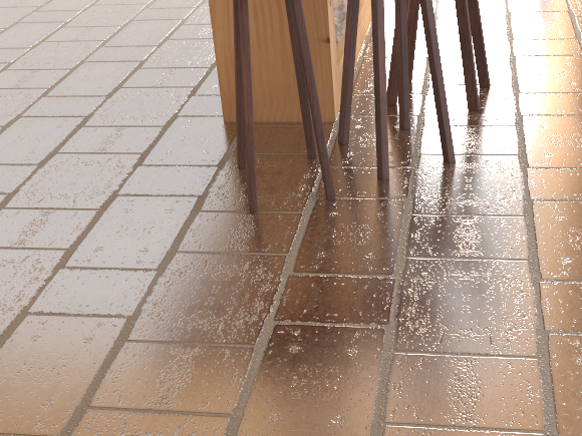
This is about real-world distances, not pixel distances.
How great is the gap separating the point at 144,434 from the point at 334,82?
215 centimetres

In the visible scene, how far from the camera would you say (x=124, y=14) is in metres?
6.04

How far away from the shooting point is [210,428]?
238 cm

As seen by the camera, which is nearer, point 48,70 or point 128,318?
point 128,318

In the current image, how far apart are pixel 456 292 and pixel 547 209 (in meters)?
0.64

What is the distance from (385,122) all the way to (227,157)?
77cm

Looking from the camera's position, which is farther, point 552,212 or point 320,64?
point 320,64

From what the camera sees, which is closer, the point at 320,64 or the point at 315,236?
the point at 315,236

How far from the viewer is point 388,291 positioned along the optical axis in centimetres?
286

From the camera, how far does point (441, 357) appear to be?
2.55 metres

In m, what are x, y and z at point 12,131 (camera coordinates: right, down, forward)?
(-1.34, -0.42, 4.33)

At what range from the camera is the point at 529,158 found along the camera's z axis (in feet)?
11.8

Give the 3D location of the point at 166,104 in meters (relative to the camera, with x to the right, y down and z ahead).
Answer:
(-0.63, -0.57, 4.48)

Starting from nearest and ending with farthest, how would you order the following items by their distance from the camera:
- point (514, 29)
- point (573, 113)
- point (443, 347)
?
point (443, 347) → point (573, 113) → point (514, 29)

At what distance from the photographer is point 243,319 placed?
280 centimetres

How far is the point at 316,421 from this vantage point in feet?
7.77

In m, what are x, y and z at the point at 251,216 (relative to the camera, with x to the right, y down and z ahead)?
(-0.15, 0.00, 3.38)

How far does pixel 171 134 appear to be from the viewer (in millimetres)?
4136

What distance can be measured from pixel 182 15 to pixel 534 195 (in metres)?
3.31

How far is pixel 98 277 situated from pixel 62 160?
1056mm

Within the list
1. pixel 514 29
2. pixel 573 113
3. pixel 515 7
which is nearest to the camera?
pixel 573 113

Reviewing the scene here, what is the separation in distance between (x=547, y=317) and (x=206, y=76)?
8.81ft

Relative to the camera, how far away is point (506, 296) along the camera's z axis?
278 centimetres
